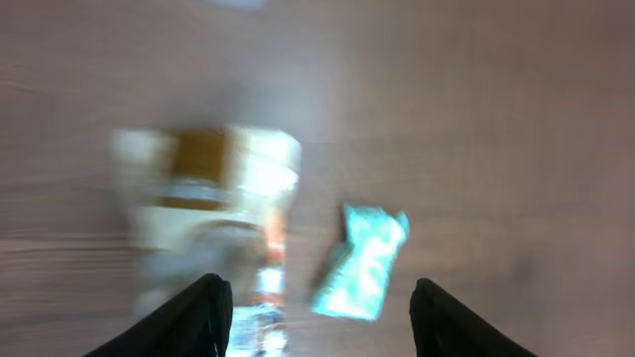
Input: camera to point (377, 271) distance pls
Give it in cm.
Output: Approx. 35.2 centimeters.
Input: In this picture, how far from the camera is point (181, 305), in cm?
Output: Approx. 7.2 centimeters.
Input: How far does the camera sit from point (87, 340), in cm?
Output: Approx. 30.2 centimeters.
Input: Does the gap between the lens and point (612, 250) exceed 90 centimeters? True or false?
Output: False.
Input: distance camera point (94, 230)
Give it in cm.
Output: Approx. 29.7 centimeters.
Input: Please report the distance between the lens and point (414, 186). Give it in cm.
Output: Approx. 38.3 centimeters.
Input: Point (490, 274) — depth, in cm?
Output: Approx. 42.3 centimeters.
